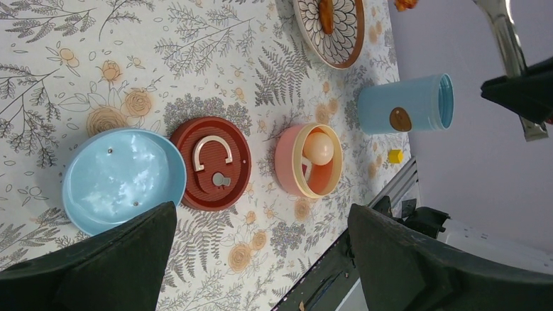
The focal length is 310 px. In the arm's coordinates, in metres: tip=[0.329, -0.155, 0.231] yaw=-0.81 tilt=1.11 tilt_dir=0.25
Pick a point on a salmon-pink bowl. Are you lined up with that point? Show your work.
Salmon-pink bowl: pixel (331, 170)
Going straight down, the gripper lands at: (114, 196)
Gap right in the picture ≈ 0.328 m
Gap up in the picture ≈ 0.033 m
Picture right, in the arm's axes = (cos(yaw), sin(yaw)) = (cos(-0.81), sin(-0.81)) = (0.689, -0.724)
Picture up, in the arm's axes = (-sin(yaw), cos(yaw)) = (0.724, 0.689)
Move = gap right × picture right + gap up × picture up = 0.328 × (0.689, -0.724) + 0.033 × (0.724, 0.689) = (0.250, -0.215) m
Goal = tip + move = (0.329, -0.155) + (0.250, -0.215) = (0.579, -0.370) m
Length of the move = √(0.250² + (-0.215)²) = 0.330 m
Lined up (within 0.02 m)? 0.330 ≥ 0.02, so no
